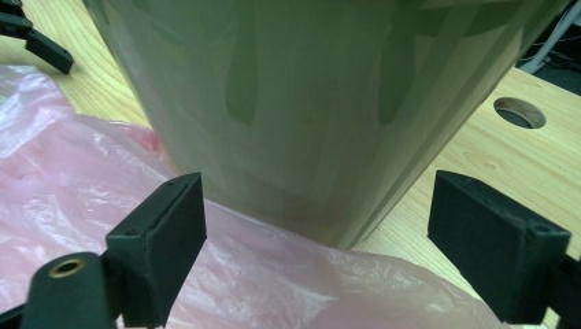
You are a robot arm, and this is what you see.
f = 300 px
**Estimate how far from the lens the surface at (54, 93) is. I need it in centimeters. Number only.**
18.2

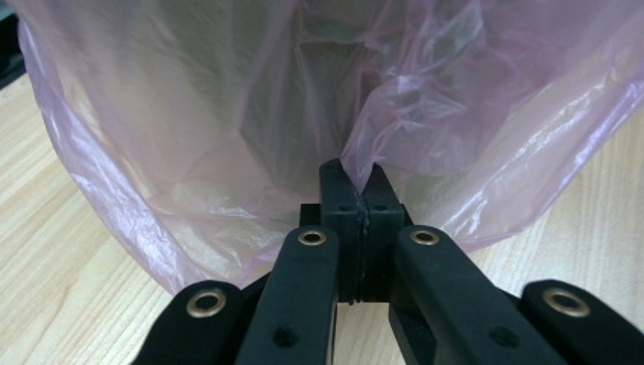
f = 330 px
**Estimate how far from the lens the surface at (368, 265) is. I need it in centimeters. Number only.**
8.7

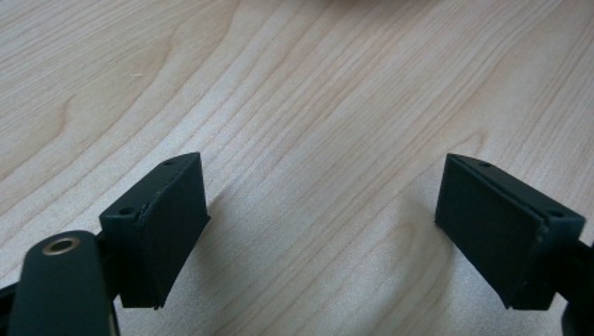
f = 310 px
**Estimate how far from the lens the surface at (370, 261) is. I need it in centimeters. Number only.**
9.8

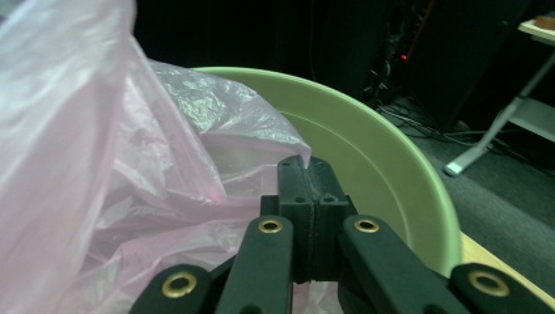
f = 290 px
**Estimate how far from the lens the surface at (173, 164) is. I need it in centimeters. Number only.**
13.6

